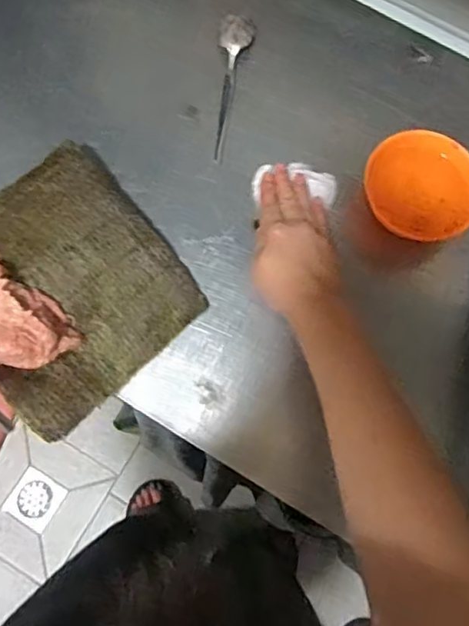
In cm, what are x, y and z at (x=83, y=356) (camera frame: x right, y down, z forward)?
(-12.4, 3.5, 49.6)

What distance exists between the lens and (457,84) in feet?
2.040

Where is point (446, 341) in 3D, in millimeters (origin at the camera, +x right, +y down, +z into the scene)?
(207, 26, 590)

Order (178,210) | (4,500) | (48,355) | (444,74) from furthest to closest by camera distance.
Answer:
(4,500), (444,74), (178,210), (48,355)

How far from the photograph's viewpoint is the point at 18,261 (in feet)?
1.590

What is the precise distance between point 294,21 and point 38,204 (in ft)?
1.097

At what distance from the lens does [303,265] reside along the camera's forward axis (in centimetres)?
50.1

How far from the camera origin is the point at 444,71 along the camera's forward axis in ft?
2.043

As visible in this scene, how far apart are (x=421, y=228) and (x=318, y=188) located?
4.03 inches

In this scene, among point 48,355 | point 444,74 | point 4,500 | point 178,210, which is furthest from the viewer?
point 4,500

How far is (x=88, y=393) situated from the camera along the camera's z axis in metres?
0.484

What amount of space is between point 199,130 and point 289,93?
10.7cm

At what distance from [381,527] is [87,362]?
0.853ft

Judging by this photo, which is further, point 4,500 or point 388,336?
point 4,500

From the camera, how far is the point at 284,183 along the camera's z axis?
0.556 meters

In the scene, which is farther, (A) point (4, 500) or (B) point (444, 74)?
(A) point (4, 500)

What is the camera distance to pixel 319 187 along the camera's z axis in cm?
56.2

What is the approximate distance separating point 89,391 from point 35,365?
0.159ft

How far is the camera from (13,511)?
4.239 ft

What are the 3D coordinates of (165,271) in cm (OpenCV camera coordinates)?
(-6.2, -3.8, 53.3)

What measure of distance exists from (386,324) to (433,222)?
12.6cm

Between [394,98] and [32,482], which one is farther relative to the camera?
[32,482]

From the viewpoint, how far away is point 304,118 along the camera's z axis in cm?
61.6
